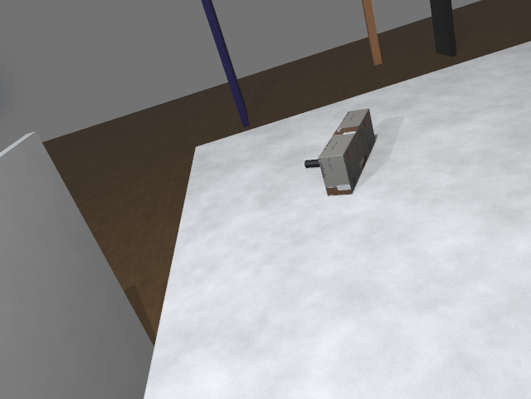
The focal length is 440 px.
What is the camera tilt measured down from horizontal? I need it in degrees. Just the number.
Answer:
25
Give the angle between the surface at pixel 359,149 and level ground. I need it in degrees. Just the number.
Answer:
90
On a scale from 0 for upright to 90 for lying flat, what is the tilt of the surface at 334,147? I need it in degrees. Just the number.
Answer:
90
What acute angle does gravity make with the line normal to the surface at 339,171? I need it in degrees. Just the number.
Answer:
90
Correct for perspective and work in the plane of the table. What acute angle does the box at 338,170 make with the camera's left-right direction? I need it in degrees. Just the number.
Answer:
67
